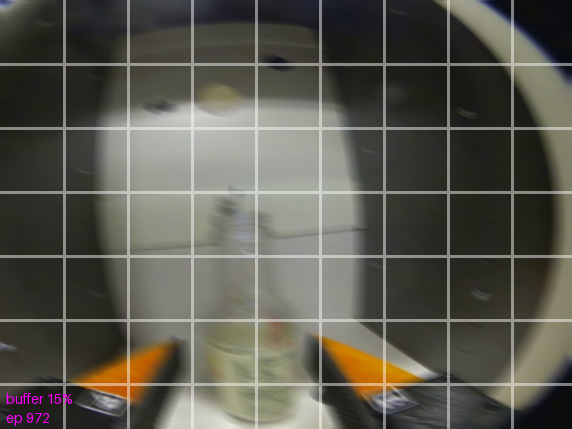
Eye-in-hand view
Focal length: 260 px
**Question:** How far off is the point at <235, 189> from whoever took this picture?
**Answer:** Depth: 30.8 cm.

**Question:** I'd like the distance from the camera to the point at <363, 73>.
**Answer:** I'd say 27.7 cm.

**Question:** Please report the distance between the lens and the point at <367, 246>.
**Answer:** I'd say 33.6 cm.

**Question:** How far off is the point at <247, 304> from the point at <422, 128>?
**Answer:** It comes to 24.1 cm.

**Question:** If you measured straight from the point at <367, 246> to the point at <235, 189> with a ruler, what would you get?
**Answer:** Around 19.9 cm.

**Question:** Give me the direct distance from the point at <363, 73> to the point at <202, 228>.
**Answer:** Roughly 32.0 cm in a straight line.

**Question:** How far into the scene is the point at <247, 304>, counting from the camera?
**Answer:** Its depth is about 13.9 cm.

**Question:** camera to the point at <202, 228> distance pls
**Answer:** It's roughly 29.7 cm from the lens.

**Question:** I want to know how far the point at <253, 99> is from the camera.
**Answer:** I'd say 32.2 cm.

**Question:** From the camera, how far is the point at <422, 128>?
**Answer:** It's roughly 21.3 cm from the lens.

